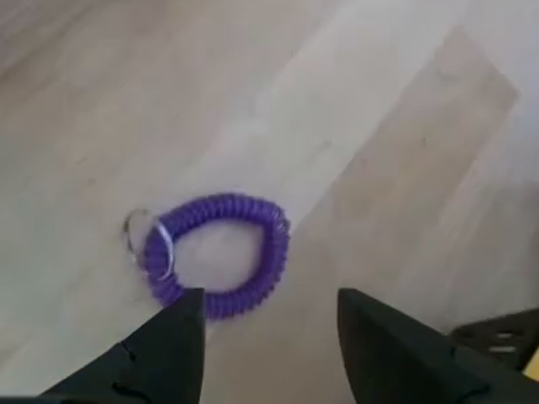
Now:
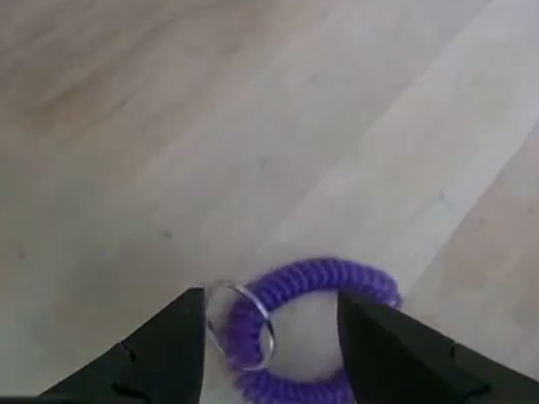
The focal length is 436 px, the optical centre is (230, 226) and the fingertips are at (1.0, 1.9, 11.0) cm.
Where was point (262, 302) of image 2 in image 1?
[171, 229]
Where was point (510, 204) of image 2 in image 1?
[392, 146]
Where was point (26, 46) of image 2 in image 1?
out of view
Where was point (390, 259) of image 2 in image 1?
[283, 194]
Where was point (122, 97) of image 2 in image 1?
[49, 75]
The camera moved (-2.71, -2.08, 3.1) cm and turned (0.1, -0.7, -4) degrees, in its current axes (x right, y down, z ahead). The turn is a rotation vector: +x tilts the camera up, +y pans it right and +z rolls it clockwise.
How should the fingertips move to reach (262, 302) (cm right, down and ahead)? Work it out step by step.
In image 1: (171, 229)
Lens distortion: small
Without the rotation = (171, 229) rotated by (-0.1, 0.7, 4) degrees = (176, 226)
Disparity in x = 176 − 262 = -86 px
Pixels from centre = 176 − 230 = -54 px
Depth = (focal length × move right − pixels from centre × move ahead) ÷ disparity = (436 × (-2.71) − (-54) × 3.1) ÷ (-86) = (-1181.56 − (-167.4)) ÷ (-86) = -1014.16 ÷ (-86) = 11.8 cm
Right of the camera = (x − centre x) × depth ÷ focal length = (262 − 230) × 11.8 ÷ 436 = 0.9 cm
Down from the camera = (y − centre y) × depth ÷ focal length = (302 − 226) × 11.8 ÷ 436 = 2.1 cm
From the fingertips = (right, down, depth) − fingertips = (0.9, 2.1, 11.8) − (1.0, 1.9, 11.0) = (-0.1, 0.2, 0.8) cm
Would the fingertips close on that exact spot? maybe
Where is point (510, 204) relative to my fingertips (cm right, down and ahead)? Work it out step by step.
In image 1: (392, 146)
Lens distortion: small
Without the rotation = (392, 146) rotated by (-0.1, 0.7, 4) degrees = (403, 158)
Disparity in x = 403 − 510 = -107 px
Pixels from centre = 403 − 230 = 173 px
Depth = (focal length × move right − pixels from centre × move ahead) ÷ disparity = (436 × (-2.71) − 173 × 3.1) ÷ (-107) = (-1181.56 − 536.3) ÷ (-107) = -1717.86 ÷ (-107) = 16.1 cm
Right of the camera ≈ 10.5 cm
Down from the camera ≈ -0.8 cm
From the fingertips = (right, down, depth) − fingertips = (10.5, -0.8, 16.1) − (1.0, 1.9, 11.0) = (9.5, -2.7, 5.1) cm
Would the fingertips close on that exact spot? no
